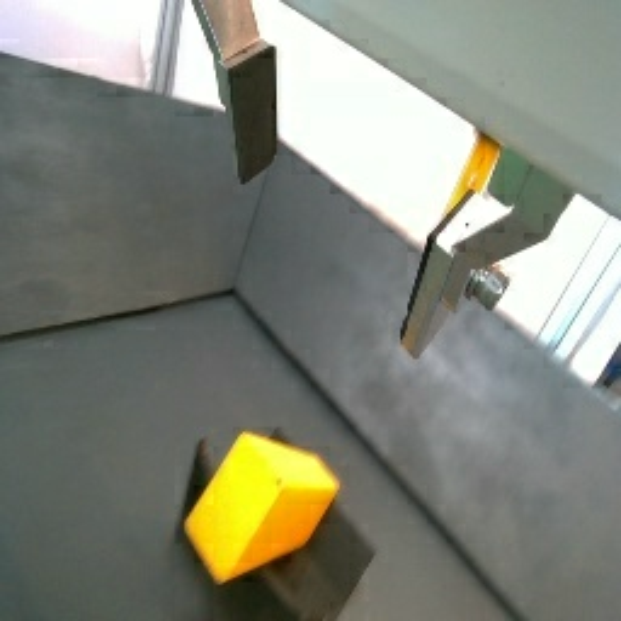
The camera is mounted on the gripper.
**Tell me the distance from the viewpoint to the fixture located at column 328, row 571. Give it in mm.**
It's roughly 313 millimetres from the lens.

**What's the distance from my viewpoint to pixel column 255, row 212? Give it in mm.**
The camera is 599 millimetres from pixel column 255, row 212.

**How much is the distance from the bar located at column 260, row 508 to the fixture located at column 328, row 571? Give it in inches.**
Roughly 6.1 inches in a straight line.

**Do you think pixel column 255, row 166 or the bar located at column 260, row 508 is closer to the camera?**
Pixel column 255, row 166 is the nearer one.

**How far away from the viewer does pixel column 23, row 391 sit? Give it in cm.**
Roughly 32.7 centimetres.

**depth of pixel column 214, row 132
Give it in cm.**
Close to 54.9 centimetres.

